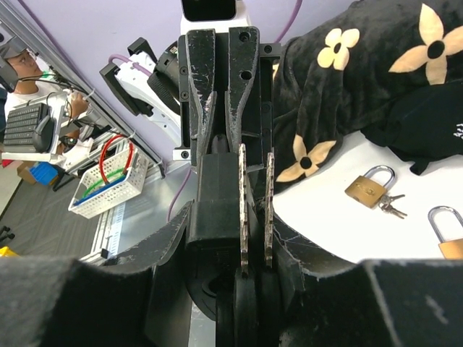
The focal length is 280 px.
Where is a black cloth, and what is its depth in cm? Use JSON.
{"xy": [422, 130], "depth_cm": 52.4}
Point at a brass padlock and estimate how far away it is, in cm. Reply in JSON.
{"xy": [451, 249], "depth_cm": 44.6}
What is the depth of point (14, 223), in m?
3.44
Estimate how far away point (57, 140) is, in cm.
72.5
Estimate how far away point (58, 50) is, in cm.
72.0
